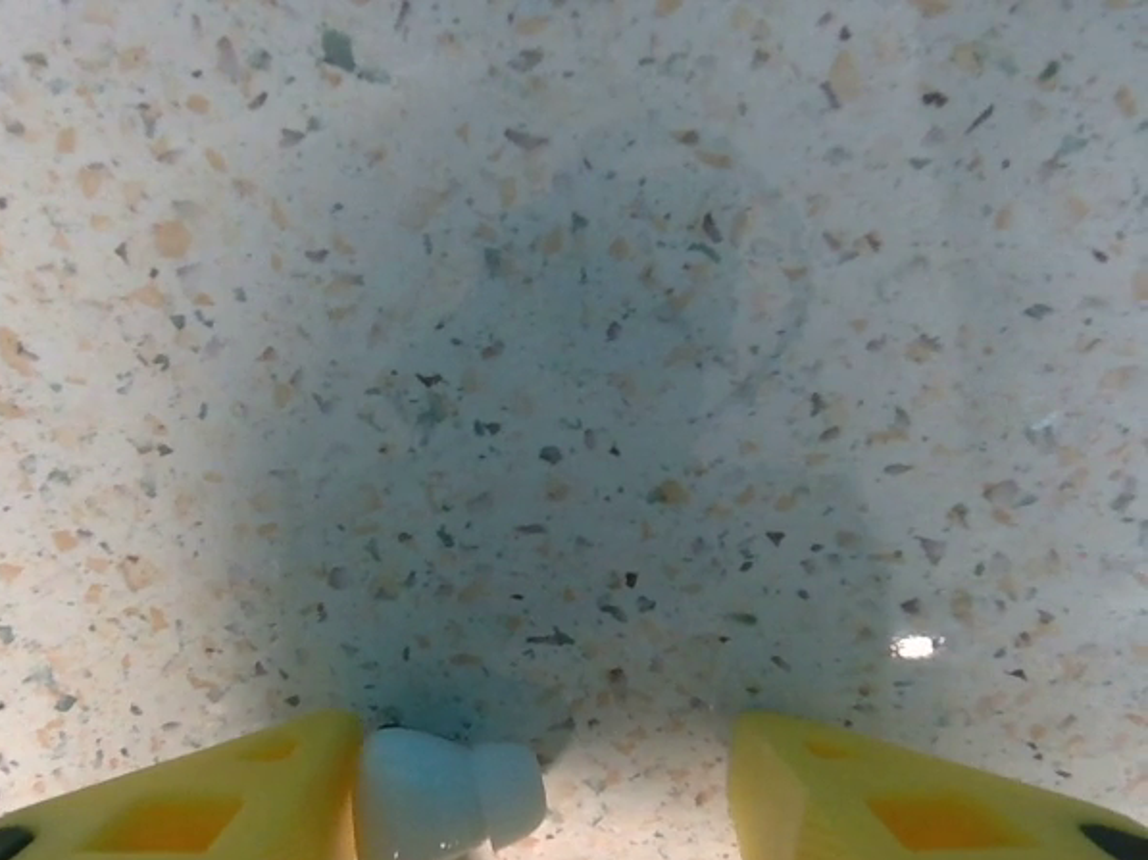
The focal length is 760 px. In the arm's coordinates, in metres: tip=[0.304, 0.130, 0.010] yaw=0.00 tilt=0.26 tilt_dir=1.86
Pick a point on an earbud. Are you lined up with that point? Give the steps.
Earbud: at (431, 797)
Where the gripper would land: (546, 749)
Gap right in the image ≈ -0.012 m
Gap up in the image ≈ 0.000 m
Image right, in the arm's axes = (cos(yaw), sin(yaw)) = (cos(0.00), sin(0.00)) = (1.000, 0.000)
Image up, in the arm's axes = (-sin(yaw), cos(yaw)) = (0.000, 1.000)
Move = gap right × image right + gap up × image up = -0.012 × (1.000, 0.000) + 0.000 × (0.000, 1.000) = (-0.012, 0.000) m
Target = tip + move = (0.304, 0.130) + (-0.012, 0.000) = (0.292, 0.130) m
Length of the move = √((-0.012)² + 0.000²) = 0.012 m
Lined up (within 0.02 m)? 0.012 < 0.02, so yes
